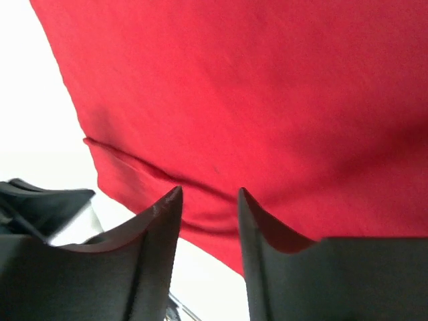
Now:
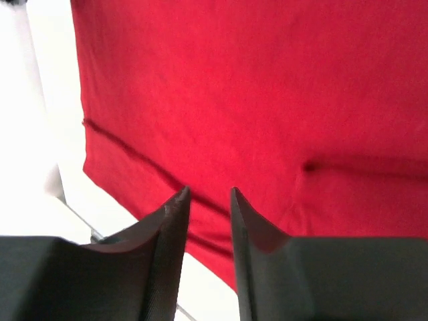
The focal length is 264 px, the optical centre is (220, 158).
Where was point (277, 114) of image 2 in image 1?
[235, 166]
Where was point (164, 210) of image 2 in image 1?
on the gripper
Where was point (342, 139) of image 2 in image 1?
[294, 189]
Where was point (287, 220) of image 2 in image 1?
hidden
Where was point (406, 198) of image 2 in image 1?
hidden
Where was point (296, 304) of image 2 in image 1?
on the gripper
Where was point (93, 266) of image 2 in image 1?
on the gripper
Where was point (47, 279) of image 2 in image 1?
on the gripper
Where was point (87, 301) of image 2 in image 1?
on the gripper
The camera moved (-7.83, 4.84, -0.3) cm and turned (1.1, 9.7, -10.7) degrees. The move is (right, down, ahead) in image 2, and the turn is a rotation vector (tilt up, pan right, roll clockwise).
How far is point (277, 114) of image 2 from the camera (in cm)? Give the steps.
In image 1: (235, 166)
Lens distortion: small
Corrected for the turn = (235, 166) rotated by (-1.1, -9.7, 10.7) degrees = (188, 170)
Parallax in x = 188 − 277 = -89 px
Pixels from centre = 188 − 220 = -32 px
Depth = (focal length × move right − pixels from centre × move ahead) / parallax = (264 × (-7.83) − (-32) × (-0.3)) / (-89) = (-2067.12 − 9.6) / (-89) = -2076.72 / (-89) = 23.3 cm
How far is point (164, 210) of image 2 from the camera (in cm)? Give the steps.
In image 1: it moves with the camera, so can't triangulate
Estimated depth ≈ 10.6 cm
